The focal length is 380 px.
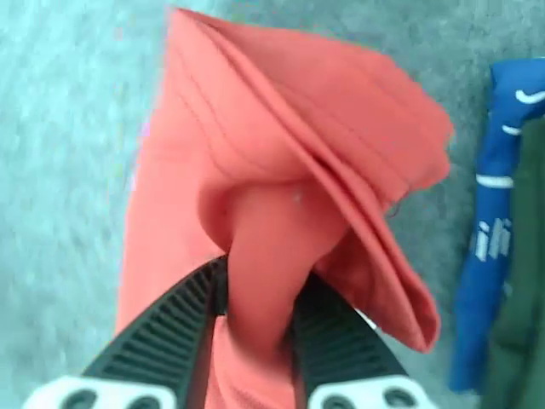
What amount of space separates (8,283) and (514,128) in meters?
0.274

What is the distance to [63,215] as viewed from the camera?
20.9 cm

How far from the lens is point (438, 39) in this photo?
0.172m

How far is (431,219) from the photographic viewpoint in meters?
0.198

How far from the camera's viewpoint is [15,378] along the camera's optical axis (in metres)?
0.246

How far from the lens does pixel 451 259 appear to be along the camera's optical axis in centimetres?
20.3

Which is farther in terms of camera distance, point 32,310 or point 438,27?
point 32,310

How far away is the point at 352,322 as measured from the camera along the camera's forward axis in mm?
100

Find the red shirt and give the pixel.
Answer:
(280, 162)

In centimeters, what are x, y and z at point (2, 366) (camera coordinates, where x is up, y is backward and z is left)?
(-10.4, -24.4, 17.8)

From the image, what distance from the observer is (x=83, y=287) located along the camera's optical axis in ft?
0.729

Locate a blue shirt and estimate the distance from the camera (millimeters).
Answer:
(490, 246), 175 millimeters

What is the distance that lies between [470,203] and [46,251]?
0.754 feet

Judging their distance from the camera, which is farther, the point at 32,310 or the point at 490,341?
the point at 32,310

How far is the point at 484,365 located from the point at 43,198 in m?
0.242

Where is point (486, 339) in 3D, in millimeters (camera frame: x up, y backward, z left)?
(-64, -184, -98)

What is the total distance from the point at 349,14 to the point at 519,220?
0.113 m

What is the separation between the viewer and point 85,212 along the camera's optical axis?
0.208 m

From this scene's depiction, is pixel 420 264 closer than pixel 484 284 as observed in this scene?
No
